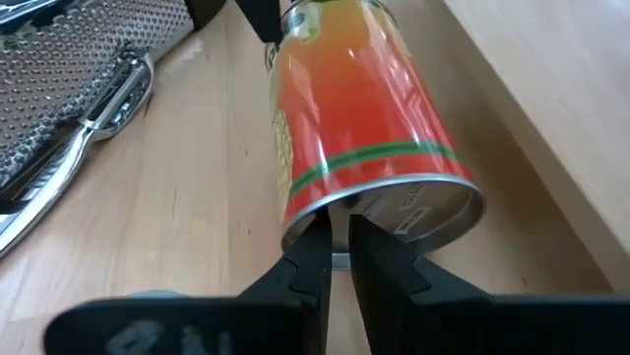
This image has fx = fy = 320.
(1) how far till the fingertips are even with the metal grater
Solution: 94 millimeters.
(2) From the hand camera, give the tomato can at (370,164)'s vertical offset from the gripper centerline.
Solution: Up 27 millimeters.
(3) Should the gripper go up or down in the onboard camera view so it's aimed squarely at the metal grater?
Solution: Up.
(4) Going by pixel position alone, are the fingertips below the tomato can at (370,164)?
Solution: Yes.
